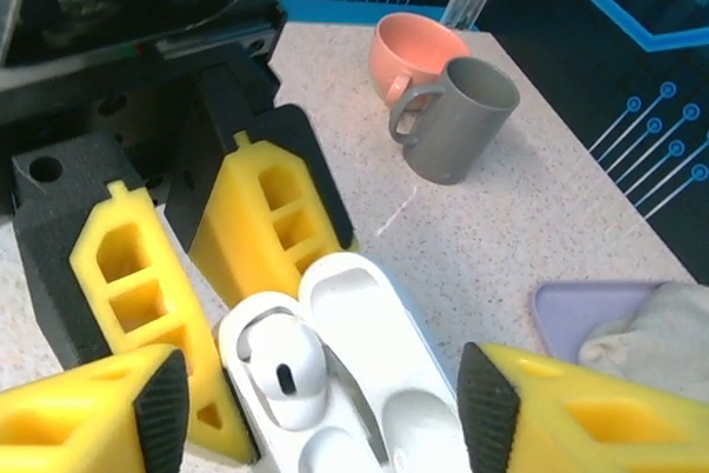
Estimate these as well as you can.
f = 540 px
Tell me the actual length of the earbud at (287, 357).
24 mm

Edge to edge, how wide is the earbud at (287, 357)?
15 mm

